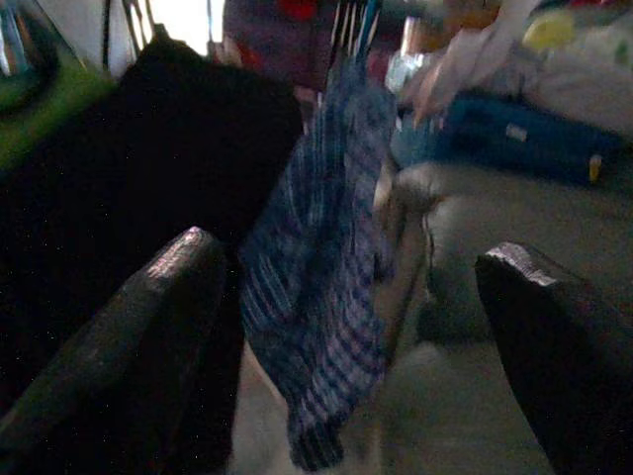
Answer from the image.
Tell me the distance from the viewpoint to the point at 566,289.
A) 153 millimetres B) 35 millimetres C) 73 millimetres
C)
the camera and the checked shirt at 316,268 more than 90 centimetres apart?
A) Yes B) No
B)
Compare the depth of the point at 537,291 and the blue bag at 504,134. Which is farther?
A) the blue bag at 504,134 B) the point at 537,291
A)
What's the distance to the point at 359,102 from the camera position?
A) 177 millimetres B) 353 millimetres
B)
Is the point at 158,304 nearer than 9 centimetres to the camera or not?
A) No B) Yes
B)
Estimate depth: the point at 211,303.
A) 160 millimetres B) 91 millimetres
B)
